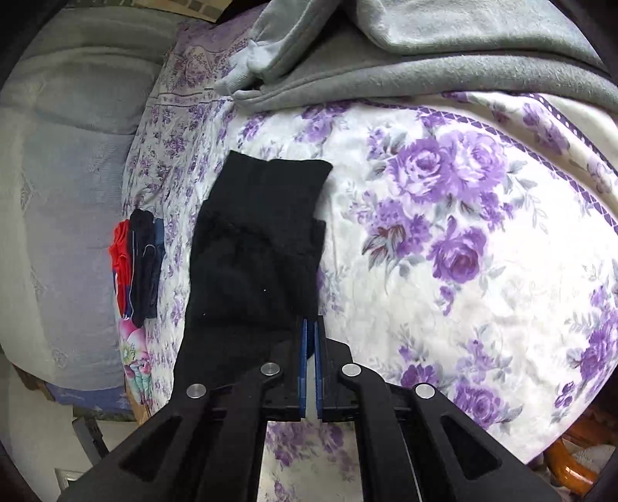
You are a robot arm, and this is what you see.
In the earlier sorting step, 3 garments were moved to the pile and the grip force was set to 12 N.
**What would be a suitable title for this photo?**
Gripper Above a Folded Black Garment

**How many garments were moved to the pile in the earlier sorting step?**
3 garments

**What's the as-the-crow-flies distance from the spot seen at column 259, row 247 to point column 413, row 129 in mm?**
99

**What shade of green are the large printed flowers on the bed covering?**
They are purple, not green.

**Tell me: the spot seen at column 259, row 247 or point column 413, row 129, which is nearer the camera?**
point column 413, row 129

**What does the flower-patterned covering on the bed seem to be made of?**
Woven fabric

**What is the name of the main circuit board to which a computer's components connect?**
The motherboard

